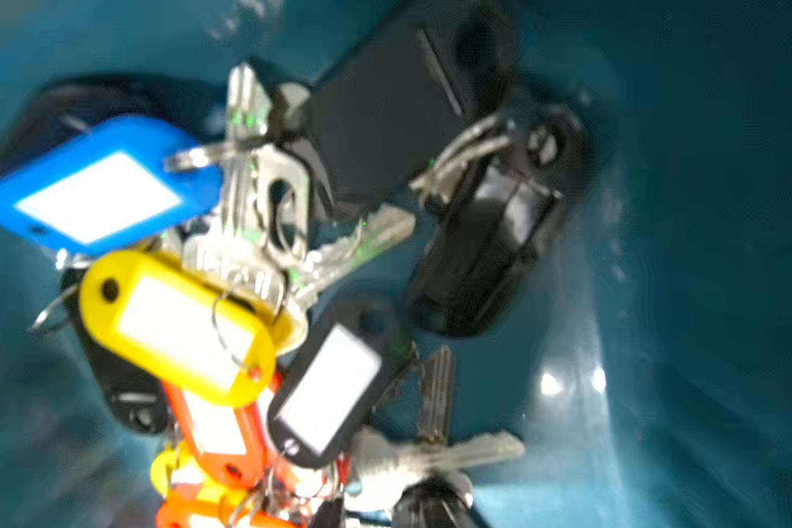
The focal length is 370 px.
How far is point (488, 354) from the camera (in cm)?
8.7
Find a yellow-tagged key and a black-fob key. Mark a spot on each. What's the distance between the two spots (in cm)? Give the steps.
Yellow-tagged key: at (147, 308), depth ≈ 8.2 cm
Black-fob key: at (351, 358), depth ≈ 8.5 cm
Offset across the image ≈ 4.6 cm
Depth offset = 8.5 − 8.2 = 0.3 cm
Distance = √(offset across the image² + depth offset²) = √(4.6² + 0.3²) = 4.6 cm
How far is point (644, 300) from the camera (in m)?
0.076
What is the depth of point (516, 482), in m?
0.099
